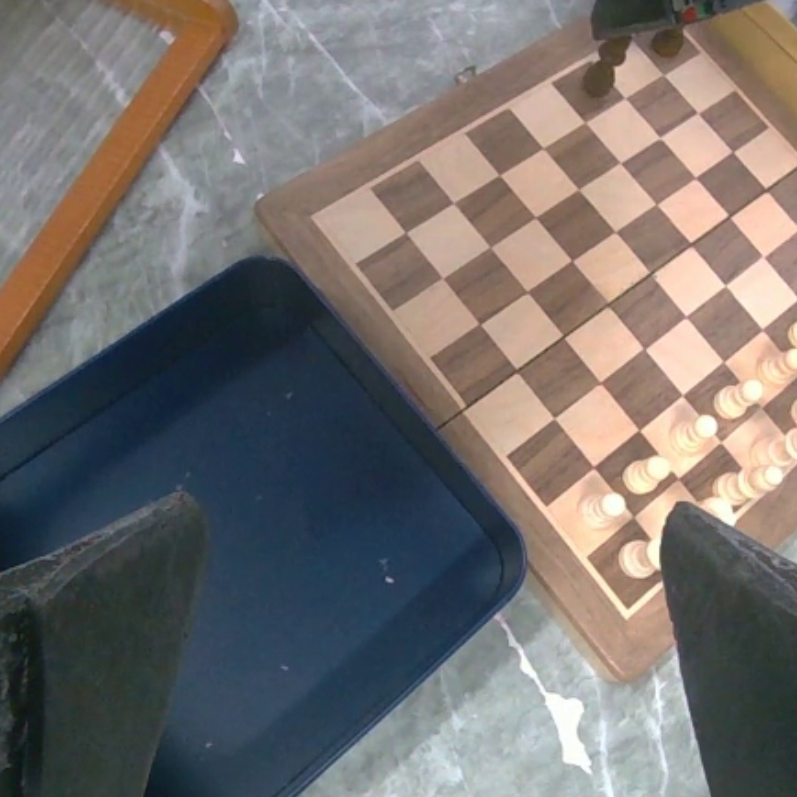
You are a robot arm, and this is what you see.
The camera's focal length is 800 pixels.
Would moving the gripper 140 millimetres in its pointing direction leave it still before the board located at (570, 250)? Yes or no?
yes
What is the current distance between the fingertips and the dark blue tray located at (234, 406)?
254 millimetres
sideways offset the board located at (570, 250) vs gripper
right: 59 millimetres
